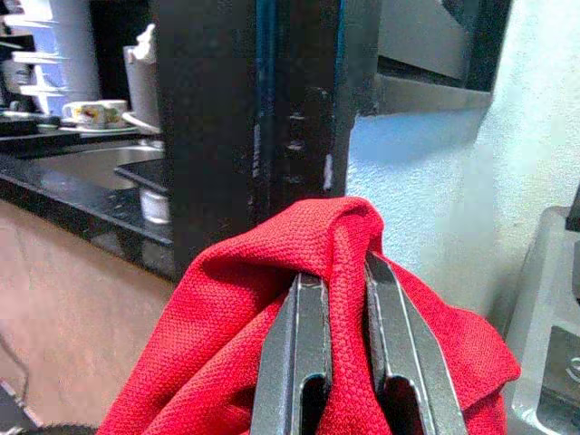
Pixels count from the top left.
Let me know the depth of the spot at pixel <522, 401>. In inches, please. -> ~10.1 inches
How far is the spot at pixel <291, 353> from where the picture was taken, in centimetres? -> ~6.8 centimetres
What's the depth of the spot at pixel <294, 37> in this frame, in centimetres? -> ~19.2 centimetres
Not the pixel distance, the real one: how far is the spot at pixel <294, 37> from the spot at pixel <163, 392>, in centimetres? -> ~17.3 centimetres
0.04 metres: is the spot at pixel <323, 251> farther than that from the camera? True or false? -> true
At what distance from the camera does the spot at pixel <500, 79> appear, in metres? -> ~0.698 metres
